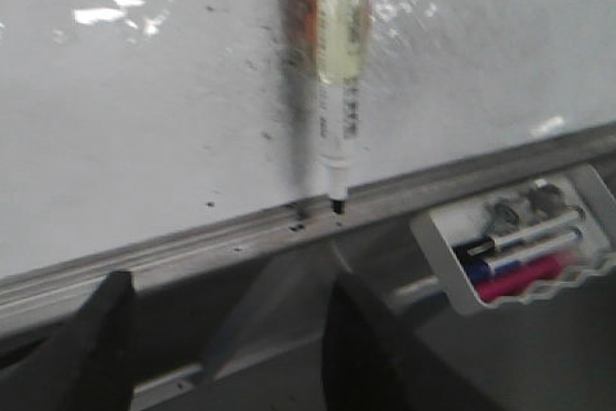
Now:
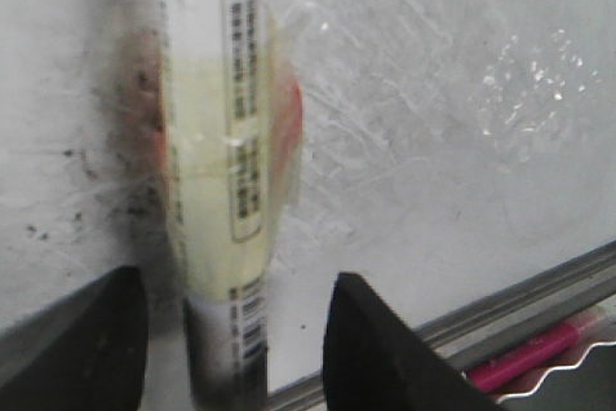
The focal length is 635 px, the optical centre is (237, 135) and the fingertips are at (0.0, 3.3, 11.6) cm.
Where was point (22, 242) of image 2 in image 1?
[245, 69]
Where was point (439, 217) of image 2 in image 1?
[441, 95]
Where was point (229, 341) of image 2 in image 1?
[342, 107]
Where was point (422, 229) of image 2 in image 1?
[432, 101]
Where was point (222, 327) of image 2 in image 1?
[339, 99]
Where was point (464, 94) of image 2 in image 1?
[450, 23]
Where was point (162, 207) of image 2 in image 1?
[303, 60]
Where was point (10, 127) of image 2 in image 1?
[247, 12]
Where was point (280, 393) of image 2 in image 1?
[355, 188]
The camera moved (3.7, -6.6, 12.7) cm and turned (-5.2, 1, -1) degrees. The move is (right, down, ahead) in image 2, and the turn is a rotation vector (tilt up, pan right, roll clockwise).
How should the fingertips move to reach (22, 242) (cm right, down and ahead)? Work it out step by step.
In image 1: (245, 69)
Lens distortion: small
With the camera's turn undone = (245, 69) rotated by (5.2, -1, 1) degrees = (236, 10)
Parallax in y = 10 - 242 = -232 px
Pixels from centre = 10 - 135 = -125 px
Depth = (focal length · move down - pixels from centre · move ahead) / parallax = (635 · (-6.6) - (-125) · 12.7) / (-232) = (-4191 - (-1587.5)) / (-232) = -2603.5 / (-232) = 11.2 cm
Right of the camera = (x - centre x) · depth / focal length = (22 - 237) · 11.2 / 635 = -3.8 cm
Down from the camera = (y - centre y) · depth / focal length = (242 - 135) · 11.2 / 635 = 1.9 cm
Offset = (right, down, depth) - fingertips = (-3.8, 1.9, 11.2) - (0.0, 3.3, 11.6) = (-3.8, -1.4, -0.4) cm
Between the fingers? maybe
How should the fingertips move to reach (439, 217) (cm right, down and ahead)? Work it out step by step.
In image 1: (441, 95)
Lens distortion: small
With the camera's turn undone = (441, 95) rotated by (5.2, -1, 1) degrees = (432, 41)
Parallax in y = 41 - 217 = -176 px
Pixels from centre = 41 - 135 = -94 px
Depth = (focal length · move down - pixels from centre · move ahead) / parallax = (635 · (-6.6) - (-94) · 12.7) / (-176) = (-4191 - (-1193.8)) / (-176) = -2997.2 / (-176) = 17.0 cm
Right of the camera = (x - centre x) · depth / focal length = (439 - 237) · 17.0 / 635 = 5.4 cm
Down from the camera = (y - centre y) · depth / focal length = (217 - 135) · 17.0 / 635 = 2.2 cm
Offset = (right, down, depth) - fingertips = (5.4, 2.2, 17.0) - (0.0, 3.3, 11.6) = (5.4, -1.1, 5.4) cm
Between the fingers? no
